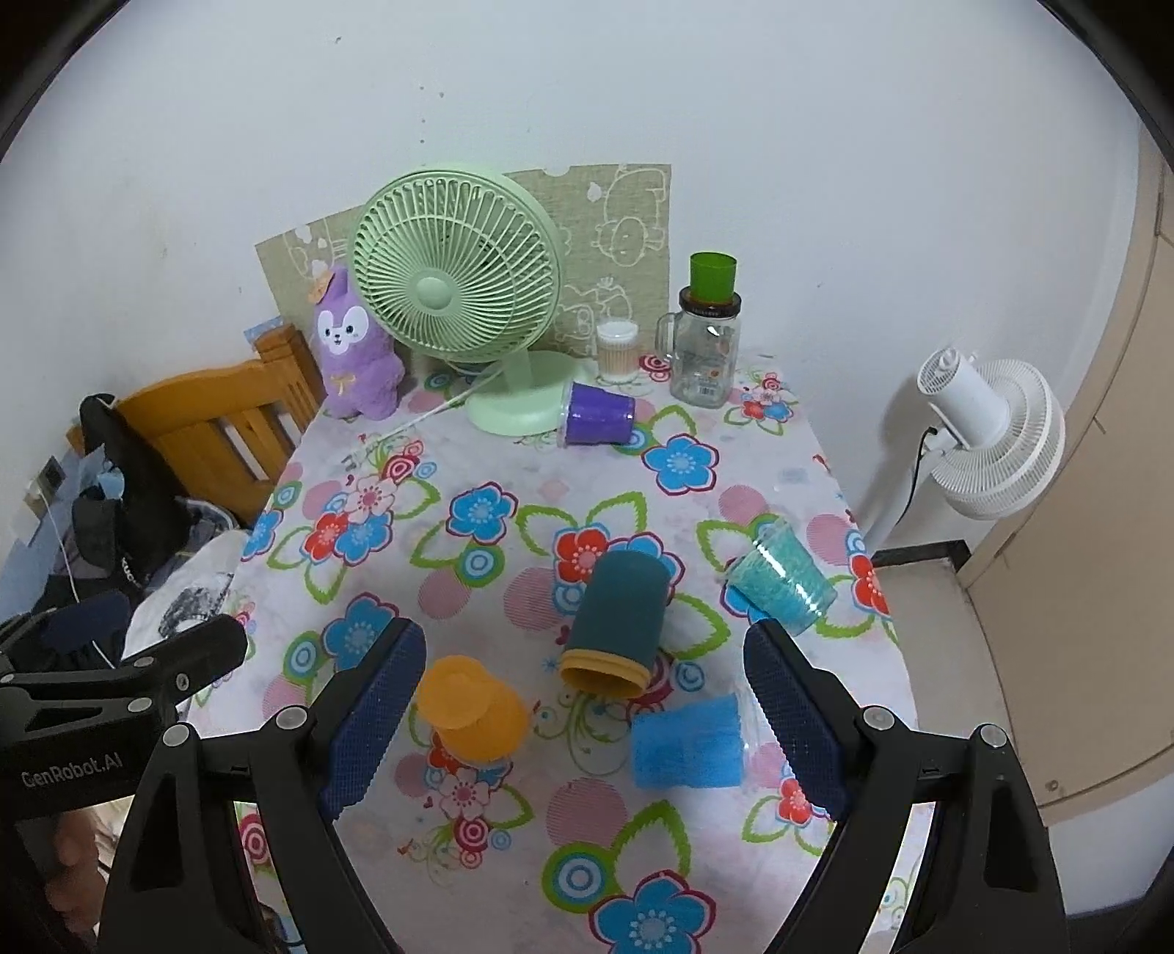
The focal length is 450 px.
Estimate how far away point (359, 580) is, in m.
0.42
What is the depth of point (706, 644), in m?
0.35
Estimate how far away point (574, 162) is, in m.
0.44
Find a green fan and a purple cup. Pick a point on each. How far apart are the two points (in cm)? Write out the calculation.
Green fan: at (454, 253), depth ≈ 32.6 cm
Purple cup: at (596, 415), depth ≈ 47.4 cm
Difference in the image plane ≈ 16.8 cm
Depth difference = 47.4 - 32.6 = 14.8 cm
Total distance = √(difference in the image plane² + depth difference²) = √(16.8² + 14.8²) = 22.4 cm
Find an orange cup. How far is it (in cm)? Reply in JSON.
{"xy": [478, 717], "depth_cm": 25.0}
